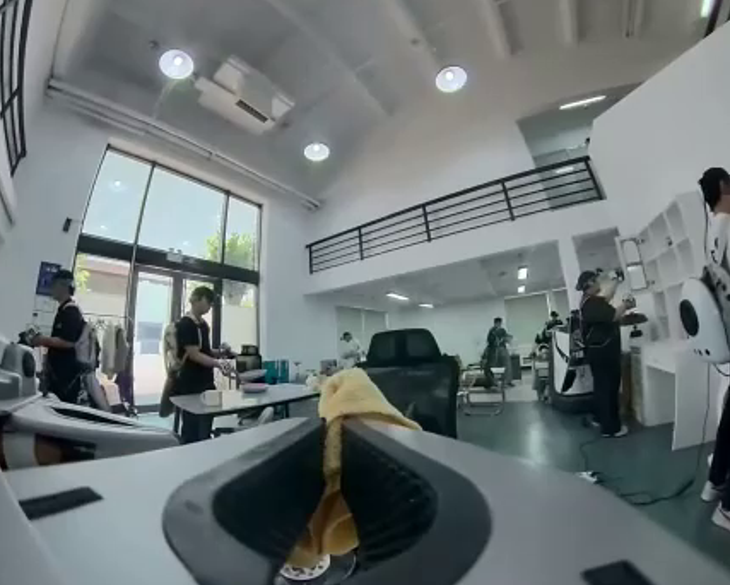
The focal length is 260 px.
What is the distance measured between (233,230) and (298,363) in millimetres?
3148

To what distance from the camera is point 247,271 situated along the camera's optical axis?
505.4 centimetres

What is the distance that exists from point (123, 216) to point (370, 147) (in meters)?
5.132

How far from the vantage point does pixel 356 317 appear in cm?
711.4

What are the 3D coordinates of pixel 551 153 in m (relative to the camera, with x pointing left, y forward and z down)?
(-3.613, 4.107, -2.634)

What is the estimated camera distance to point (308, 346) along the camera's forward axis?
568.7cm

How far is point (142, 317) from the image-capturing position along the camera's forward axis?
331.9cm

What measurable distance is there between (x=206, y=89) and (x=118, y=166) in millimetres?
2058

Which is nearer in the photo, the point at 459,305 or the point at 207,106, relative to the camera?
the point at 207,106

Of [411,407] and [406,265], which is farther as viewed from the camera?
[406,265]

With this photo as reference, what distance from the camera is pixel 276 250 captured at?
17.914 feet

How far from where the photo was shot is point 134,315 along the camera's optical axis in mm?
3198

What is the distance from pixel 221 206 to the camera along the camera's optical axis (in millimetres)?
4805

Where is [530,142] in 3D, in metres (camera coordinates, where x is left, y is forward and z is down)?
(-3.200, 4.146, -2.812)

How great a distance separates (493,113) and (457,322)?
4.339 metres

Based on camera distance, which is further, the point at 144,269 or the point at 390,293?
the point at 390,293

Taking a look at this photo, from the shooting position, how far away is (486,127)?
4.128 meters

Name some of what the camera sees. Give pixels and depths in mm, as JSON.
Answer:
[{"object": "cloth", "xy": [337, 455], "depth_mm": 99}]
